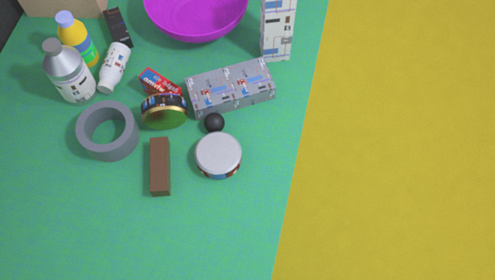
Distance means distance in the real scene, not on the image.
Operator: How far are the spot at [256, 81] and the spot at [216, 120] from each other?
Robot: 4.4 in
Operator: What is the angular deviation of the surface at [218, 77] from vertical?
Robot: 90 deg
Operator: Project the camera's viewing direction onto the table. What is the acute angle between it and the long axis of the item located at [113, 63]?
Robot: 12 deg
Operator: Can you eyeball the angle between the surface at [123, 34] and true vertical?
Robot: 90 deg
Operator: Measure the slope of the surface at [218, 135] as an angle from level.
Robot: 2 deg
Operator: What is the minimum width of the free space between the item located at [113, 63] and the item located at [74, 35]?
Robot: 1.0 in
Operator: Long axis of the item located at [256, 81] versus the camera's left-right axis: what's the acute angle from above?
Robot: 18 deg
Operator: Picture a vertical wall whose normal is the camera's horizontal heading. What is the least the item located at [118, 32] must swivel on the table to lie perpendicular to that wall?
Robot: 22 deg
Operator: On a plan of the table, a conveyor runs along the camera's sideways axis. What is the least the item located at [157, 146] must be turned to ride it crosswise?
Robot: 4 deg
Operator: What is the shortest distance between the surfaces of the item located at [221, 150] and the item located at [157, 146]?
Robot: 1.9 in
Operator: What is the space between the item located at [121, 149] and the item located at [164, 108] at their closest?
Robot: 0.5 in
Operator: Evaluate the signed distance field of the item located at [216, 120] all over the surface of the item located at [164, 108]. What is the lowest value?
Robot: 1.2 in
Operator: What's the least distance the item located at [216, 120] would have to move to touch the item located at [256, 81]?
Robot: 0.2 in
